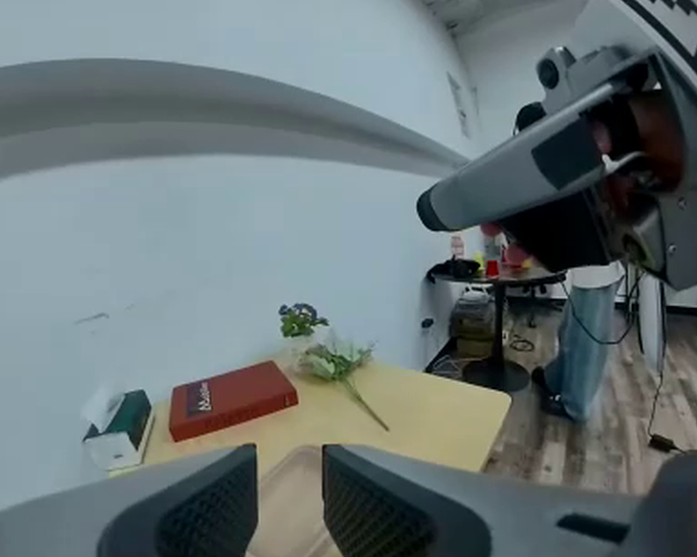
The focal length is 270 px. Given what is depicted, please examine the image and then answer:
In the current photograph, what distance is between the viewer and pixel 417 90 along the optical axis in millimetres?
1384

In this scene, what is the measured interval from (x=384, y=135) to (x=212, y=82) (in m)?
0.912

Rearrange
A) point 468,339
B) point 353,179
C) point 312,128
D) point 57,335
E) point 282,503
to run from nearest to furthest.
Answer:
point 282,503 < point 57,335 < point 312,128 < point 353,179 < point 468,339

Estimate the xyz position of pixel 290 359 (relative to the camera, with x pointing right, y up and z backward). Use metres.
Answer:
(-0.126, -0.180, -0.583)

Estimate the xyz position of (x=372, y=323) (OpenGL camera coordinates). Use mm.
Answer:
(105, -191, -1195)

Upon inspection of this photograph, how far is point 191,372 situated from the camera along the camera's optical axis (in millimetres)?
563

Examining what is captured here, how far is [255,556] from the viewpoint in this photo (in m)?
0.181

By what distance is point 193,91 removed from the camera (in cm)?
53.8

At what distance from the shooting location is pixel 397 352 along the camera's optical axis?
4.558ft

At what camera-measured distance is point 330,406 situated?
1.527 feet

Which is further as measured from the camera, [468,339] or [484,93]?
[484,93]

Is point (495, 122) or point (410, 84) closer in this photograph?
point (410, 84)

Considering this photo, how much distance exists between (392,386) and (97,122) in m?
0.836

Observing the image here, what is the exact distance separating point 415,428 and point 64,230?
2.412 feet

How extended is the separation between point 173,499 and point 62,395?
60.3cm

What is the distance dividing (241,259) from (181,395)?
0.382 m

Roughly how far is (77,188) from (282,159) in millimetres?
579

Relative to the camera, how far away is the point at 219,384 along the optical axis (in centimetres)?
49.8

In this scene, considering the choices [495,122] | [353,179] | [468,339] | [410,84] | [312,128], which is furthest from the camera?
[495,122]

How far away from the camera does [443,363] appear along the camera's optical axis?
182.4 cm

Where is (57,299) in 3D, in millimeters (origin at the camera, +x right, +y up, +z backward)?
(-547, -22, -344)

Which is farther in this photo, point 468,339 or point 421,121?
point 468,339

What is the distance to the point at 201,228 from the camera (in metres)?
0.605
